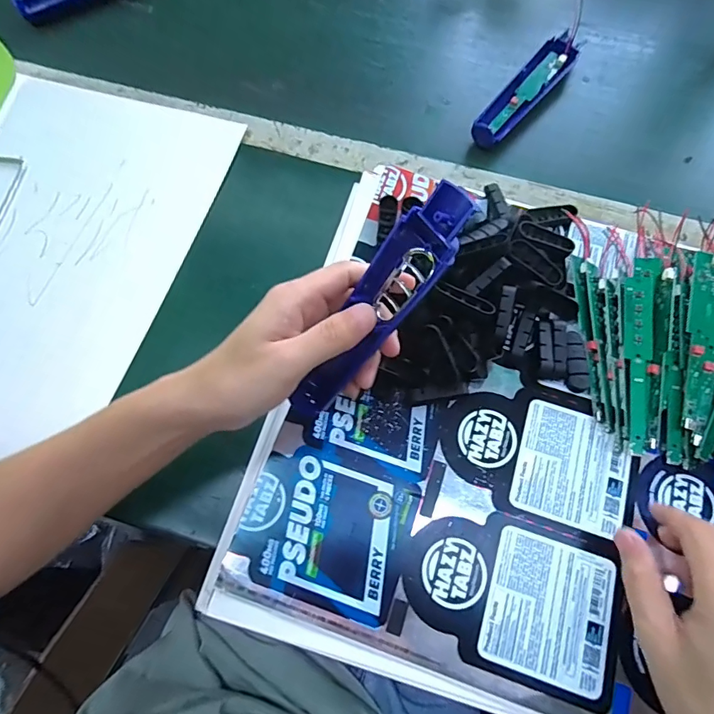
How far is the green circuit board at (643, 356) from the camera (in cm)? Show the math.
Endpoints: (645, 256), (630, 450)
True size ≈ 15.2 cm
Apparent size = √((645 - 630)² + (450 - 256)²) = 195 px
Focal length ≈ 460 px
Distance from the camera = focal length × true size / apparent size = 460 × 15.2 / 195 = 35.9 cm
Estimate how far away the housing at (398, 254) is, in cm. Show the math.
Endpoints: (463, 189), (293, 416)
True size ≈ 17.5 cm
Apparent size = √((463 - 293)² + (416 - 189)²) = 284 px
Distance from the camera = focal length × true size / apparent size = 460 × 17.5 / 284 = 28.3 cm
